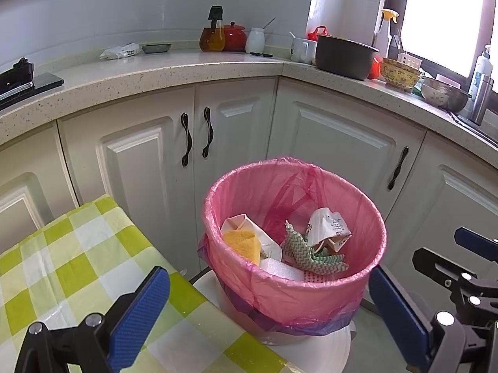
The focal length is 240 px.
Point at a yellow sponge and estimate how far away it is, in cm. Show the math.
Pixel: (243, 241)
Edges: (228, 231), (260, 252)
Size in the image = √((260 − 228)² + (252 − 231)²) = 38 px
Real size ≈ 5.4 cm
Depth = focal length × real size / size in the image = 240 × 5.4 / 38 = 34.1 cm
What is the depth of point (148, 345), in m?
0.198
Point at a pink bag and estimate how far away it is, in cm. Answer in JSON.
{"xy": [275, 191], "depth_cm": 41.5}
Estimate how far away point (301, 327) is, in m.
0.269
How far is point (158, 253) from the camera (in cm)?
30.0
